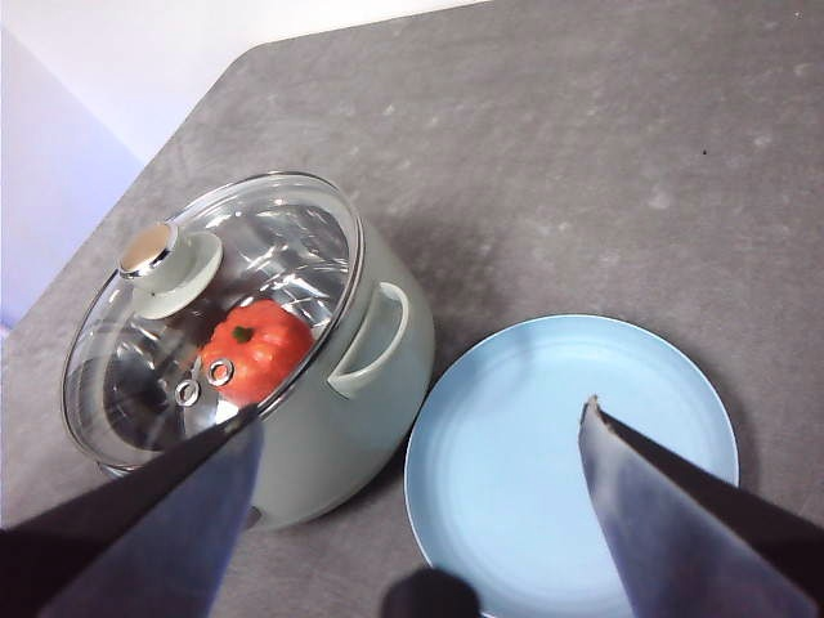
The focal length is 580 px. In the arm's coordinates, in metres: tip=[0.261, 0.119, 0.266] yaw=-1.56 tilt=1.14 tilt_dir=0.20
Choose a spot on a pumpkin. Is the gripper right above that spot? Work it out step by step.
Pumpkin: at (255, 349)
Spot straight below the gripper: below the picture
Offset right in the picture ~ -0.177 m
Offset up in the picture ~ 0.172 m
Picture right, in the arm's axes = (cos(yaw), sin(yaw)) = (cos(-1.56), sin(-1.56)) = (0.011, -1.000)
Picture up, in the arm's axes = (-sin(yaw), cos(yaw)) = (1.000, 0.011)
Move = offset right * picture right + offset up * picture up = -0.177 * (0.011, -1.000) + 0.172 * (1.000, 0.011) = (0.170, 0.179) m
Goal = tip + move = (0.261, 0.119) + (0.170, 0.179) = (0.431, 0.298) m
Length of the move = sqrt(0.170**2 + 0.179**2) = 0.247 m
Lined up (within 0.02 m)? 0.247 >= 0.02, so no
